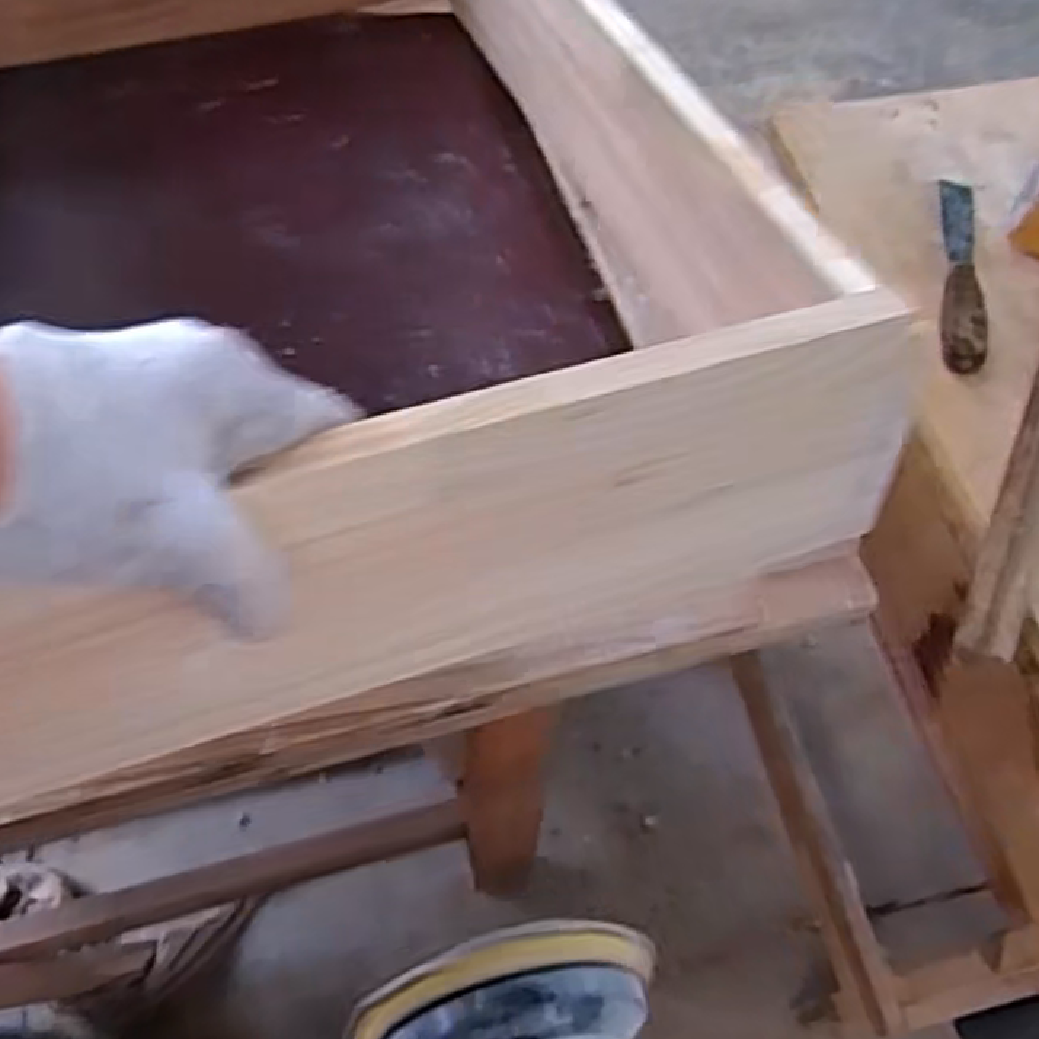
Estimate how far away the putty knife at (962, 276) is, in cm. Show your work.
Opposite edges: (962, 184), (963, 375)
Real size across the line of sight ≈ 12.1 cm
Size in pixels = √((963 - 962)² + (375 - 184)²) = 191 px
Focal length ≈ 1070 px
Distance = focal length × real size / size in pixels = 1070 × 12.1 / 191 = 67.8 cm
